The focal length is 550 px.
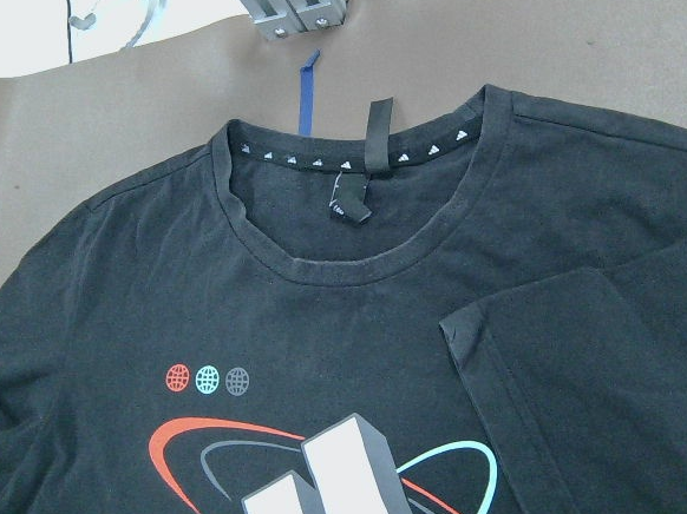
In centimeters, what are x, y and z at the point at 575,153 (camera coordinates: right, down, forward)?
(13.1, -5.9, 30.9)

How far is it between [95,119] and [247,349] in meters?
0.257

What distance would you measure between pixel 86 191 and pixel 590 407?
0.396m

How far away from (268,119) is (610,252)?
244 mm

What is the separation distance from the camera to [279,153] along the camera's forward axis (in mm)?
380

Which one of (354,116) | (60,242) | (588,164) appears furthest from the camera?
(60,242)

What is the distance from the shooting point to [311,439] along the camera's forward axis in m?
0.322

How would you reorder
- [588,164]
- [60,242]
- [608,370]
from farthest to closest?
[60,242] → [588,164] → [608,370]

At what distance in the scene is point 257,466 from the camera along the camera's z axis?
0.329m

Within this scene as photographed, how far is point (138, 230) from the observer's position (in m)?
0.407

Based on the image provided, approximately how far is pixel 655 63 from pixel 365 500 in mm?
296

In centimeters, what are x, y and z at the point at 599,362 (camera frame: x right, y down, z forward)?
(12.4, 5.1, 26.5)

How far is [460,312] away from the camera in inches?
11.98

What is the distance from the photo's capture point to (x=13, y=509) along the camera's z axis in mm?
381

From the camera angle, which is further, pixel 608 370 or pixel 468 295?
pixel 468 295

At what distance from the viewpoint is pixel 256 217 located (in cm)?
37.5

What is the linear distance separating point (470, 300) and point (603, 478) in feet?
0.356

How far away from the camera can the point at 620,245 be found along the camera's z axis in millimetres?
289

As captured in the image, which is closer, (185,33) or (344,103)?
(344,103)

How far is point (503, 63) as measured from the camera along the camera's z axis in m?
0.343

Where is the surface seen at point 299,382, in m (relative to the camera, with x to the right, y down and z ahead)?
(-0.027, 0.077, 0.334)

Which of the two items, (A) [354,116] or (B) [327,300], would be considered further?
(A) [354,116]

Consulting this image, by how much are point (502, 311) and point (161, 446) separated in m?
0.231
